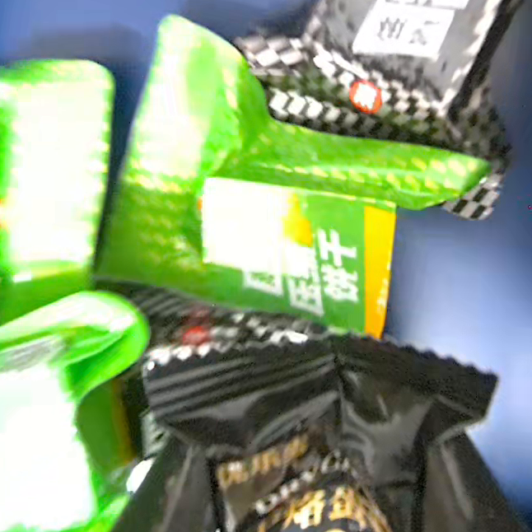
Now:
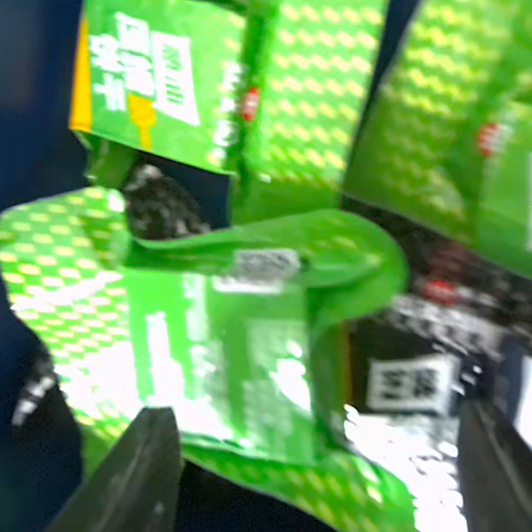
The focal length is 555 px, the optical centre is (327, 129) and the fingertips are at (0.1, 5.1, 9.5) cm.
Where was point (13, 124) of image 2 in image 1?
out of view
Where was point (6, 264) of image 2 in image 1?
out of view
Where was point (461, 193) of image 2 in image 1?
[198, 252]
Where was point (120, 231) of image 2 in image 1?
out of view
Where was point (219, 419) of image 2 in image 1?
[0, 513]
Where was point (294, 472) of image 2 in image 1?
out of view
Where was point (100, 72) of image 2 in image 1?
out of view
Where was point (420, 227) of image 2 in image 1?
[163, 289]
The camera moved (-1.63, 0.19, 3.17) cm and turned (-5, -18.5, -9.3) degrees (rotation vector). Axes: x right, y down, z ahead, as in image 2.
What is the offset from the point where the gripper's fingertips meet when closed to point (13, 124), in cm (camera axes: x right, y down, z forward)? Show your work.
Match in image 1: out of view, so can't triangulate
Depth by eye ~ 12.2 cm
Right of the camera = (x - centre x) * depth / focal length = (13 - 327) * 12.2 / 555 = -6.9 cm
Down from the camera = (y - centre y) * depth / focal length = (124 - 129) * 12.2 / 555 = -0.1 cm
Offset = (right, down, depth) - fingertips = (-6.9, -0.1, 12.2) - (0.1, 5.1, 9.5) = (-7.0, -5.2, 2.7) cm
Between the fingers? no
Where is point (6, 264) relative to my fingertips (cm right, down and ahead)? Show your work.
Match in image 1: out of view, so can't triangulate
Depth by eye ~ 11.9 cm
Right of the camera ~ -6.9 cm
Down from the camera ~ 2.7 cm
Offset = (right, down, depth) - fingertips = (-6.9, 2.7, 11.9) - (0.1, 5.1, 9.5) = (-7.0, -2.4, 2.4) cm
Between the fingers? no
